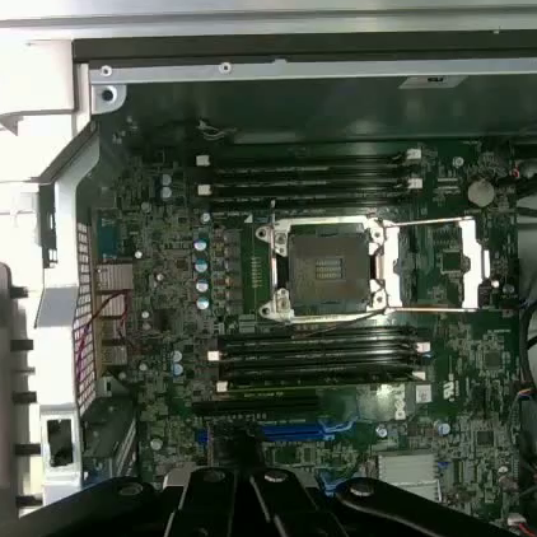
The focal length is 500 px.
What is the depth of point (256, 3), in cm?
37.2
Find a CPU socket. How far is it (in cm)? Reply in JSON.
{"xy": [334, 265], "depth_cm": 36.0}
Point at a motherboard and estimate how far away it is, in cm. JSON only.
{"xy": [317, 294], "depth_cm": 36.1}
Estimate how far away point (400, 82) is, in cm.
22.3
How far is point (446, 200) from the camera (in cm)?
36.3
